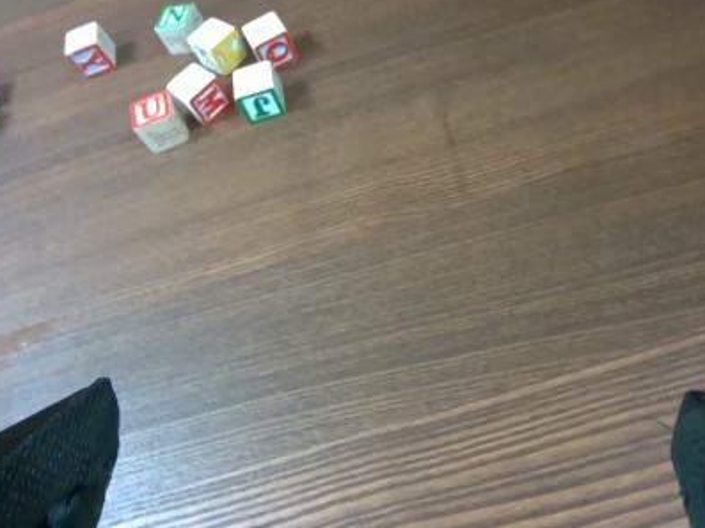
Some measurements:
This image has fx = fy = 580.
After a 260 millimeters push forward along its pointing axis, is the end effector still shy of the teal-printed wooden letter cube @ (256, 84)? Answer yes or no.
yes
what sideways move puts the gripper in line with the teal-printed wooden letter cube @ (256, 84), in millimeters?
104 left
